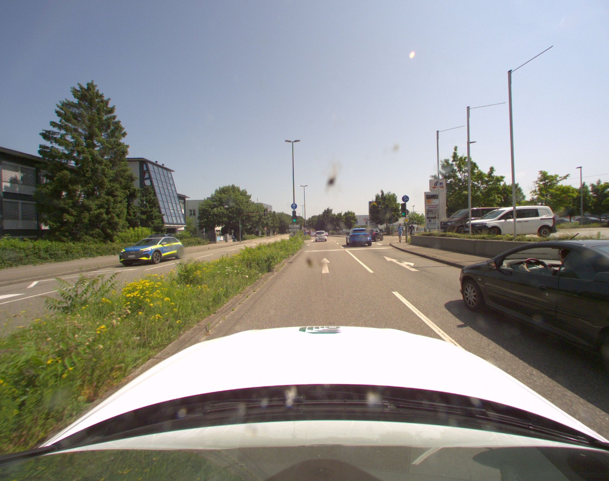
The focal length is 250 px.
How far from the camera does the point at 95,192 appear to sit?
98.6 feet

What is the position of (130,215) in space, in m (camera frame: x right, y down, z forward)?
(-22.53, -3.22, 34.08)

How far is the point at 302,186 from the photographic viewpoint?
48.1m

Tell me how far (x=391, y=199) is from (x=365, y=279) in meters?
41.6

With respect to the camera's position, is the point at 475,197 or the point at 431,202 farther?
the point at 475,197

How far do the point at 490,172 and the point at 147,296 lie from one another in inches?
1185

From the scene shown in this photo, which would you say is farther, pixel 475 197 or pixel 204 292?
pixel 475 197

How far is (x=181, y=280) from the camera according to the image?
669 centimetres

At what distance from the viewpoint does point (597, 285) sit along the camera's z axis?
2.53 m

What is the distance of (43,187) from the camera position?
81.2ft

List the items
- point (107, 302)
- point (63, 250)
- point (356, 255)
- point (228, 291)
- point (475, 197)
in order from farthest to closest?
point (475, 197), point (63, 250), point (356, 255), point (228, 291), point (107, 302)

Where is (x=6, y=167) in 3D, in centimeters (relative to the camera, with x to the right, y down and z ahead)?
(-2836, -692, 2536)

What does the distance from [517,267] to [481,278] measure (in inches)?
24.6

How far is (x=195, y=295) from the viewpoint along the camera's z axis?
5283mm

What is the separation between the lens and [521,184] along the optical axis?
1676 inches

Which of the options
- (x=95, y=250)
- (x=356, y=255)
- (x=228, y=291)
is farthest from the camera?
(x=95, y=250)

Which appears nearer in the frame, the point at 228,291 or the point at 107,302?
the point at 107,302

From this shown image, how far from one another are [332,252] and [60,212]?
26090 mm

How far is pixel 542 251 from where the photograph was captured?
12.9 feet

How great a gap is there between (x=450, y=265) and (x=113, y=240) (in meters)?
27.9

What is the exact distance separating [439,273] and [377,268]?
2279 millimetres

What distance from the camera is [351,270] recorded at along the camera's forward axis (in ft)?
31.1

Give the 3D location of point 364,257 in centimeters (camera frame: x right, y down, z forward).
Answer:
(323, 89, 1336)
